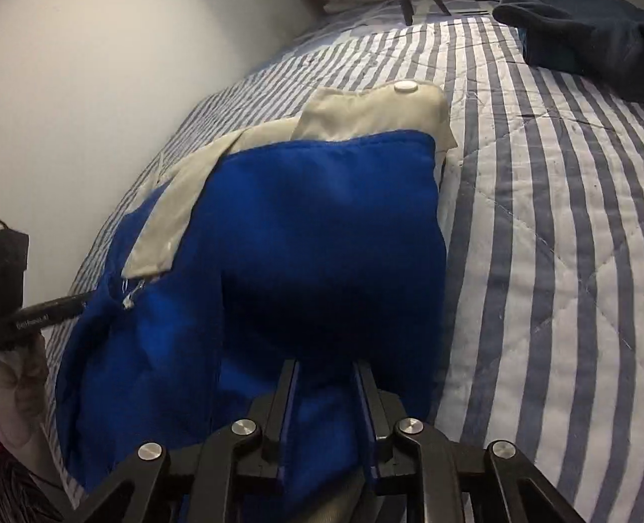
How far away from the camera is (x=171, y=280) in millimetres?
161

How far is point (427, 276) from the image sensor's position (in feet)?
0.382

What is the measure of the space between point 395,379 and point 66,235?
629 mm

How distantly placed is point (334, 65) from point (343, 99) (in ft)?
1.137

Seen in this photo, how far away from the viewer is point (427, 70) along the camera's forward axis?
323mm

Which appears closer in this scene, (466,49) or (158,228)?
(158,228)

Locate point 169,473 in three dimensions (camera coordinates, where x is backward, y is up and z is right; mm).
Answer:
(-57, -52, -39)

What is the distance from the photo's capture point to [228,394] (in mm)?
123

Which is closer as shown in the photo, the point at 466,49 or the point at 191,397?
the point at 191,397

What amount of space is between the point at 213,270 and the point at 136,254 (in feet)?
0.326

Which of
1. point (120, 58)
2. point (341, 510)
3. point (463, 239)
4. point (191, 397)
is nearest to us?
point (341, 510)

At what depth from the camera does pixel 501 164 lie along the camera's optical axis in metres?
0.173

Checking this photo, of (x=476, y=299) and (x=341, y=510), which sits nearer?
(x=341, y=510)

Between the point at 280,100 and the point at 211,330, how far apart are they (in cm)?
40.9

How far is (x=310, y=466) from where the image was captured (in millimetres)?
97

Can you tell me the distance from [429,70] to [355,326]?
35.8 centimetres

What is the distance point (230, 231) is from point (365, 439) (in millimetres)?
111

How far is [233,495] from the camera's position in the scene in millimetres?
50

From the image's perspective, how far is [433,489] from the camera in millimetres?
50

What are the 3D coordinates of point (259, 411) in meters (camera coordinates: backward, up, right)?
(-0.082, -0.044, -0.019)

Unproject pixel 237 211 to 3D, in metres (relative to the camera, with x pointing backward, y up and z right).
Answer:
(-0.151, 0.026, -0.042)

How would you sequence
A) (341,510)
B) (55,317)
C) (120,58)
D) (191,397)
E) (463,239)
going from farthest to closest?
(120,58), (55,317), (463,239), (191,397), (341,510)

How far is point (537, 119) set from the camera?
17.8 centimetres
